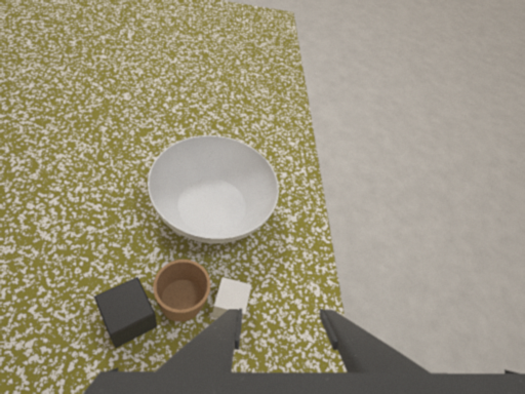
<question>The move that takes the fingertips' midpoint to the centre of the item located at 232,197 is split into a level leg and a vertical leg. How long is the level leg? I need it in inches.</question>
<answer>8.4 in</answer>
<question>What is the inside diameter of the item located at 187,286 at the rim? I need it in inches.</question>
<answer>1.9 in</answer>
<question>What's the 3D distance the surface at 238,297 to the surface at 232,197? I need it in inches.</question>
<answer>5.7 in</answer>
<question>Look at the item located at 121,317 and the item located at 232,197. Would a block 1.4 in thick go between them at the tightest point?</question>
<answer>yes</answer>
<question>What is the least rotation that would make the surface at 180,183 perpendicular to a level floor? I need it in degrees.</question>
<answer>50 degrees</answer>
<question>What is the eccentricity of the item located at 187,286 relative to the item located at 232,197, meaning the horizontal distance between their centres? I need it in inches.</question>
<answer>4.9 in</answer>
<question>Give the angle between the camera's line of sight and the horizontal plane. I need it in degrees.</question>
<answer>52 degrees</answer>
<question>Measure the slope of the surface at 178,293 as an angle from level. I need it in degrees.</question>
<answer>0 degrees</answer>
